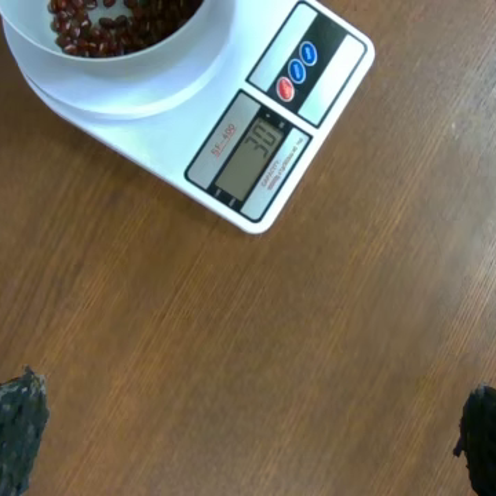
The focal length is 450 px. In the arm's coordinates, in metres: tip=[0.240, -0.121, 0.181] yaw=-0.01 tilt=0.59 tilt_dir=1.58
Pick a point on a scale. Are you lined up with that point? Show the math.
Scale: pixel (188, 134)
Where the gripper would land: (262, 342)
Error right in the picture ≈ -0.046 m
Error up in the picture ≈ 0.128 m
Picture right, in the arm's axes = (cos(yaw), sin(yaw)) = (cos(-0.01), sin(-0.01)) = (1.000, -0.010)
Picture up, in the arm's axes = (-sin(yaw), cos(yaw)) = (0.010, 1.000)
Move = error right · picture right + error up · picture up = -0.046 · (1.000, -0.010) + 0.128 · (0.010, 1.000) = (-0.045, 0.128) m
New position = tip + move = (0.240, -0.121) + (-0.045, 0.128) = (0.195, 0.007) m
Distance to move = √((-0.045)² + 0.128²) = 0.136 m
Lined up (within 0.02 m)? 0.136 ≥ 0.02, so no
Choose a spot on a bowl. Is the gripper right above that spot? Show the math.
Bowl: pixel (120, 28)
Where the gripper would land: (262, 342)
Error right in the picture ≈ -0.086 m
Error up in the picture ≈ 0.186 m
Picture right, in the arm's axes = (cos(yaw), sin(yaw)) = (cos(-0.01), sin(-0.01)) = (1.000, -0.010)
Picture up, in the arm's axes = (-sin(yaw), cos(yaw)) = (0.010, 1.000)
Move = error right · picture right + error up · picture up = -0.086 · (1.000, -0.010) + 0.186 · (0.010, 1.000) = (-0.084, 0.187) m
New position = tip + move = (0.240, -0.121) + (-0.084, 0.187) = (0.156, 0.066) m
Distance to move = √((-0.084)² + 0.187²) = 0.205 m
Lined up (within 0.02 m)? 0.205 ≥ 0.02, so no
